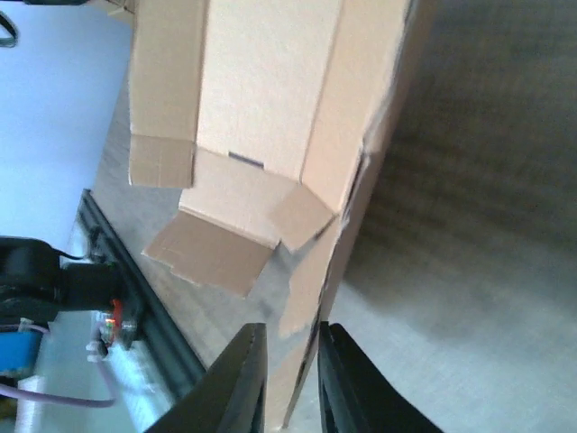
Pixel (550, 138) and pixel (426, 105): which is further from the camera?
Pixel (426, 105).

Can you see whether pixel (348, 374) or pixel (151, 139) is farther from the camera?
Pixel (151, 139).

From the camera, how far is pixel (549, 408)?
14.1 centimetres.

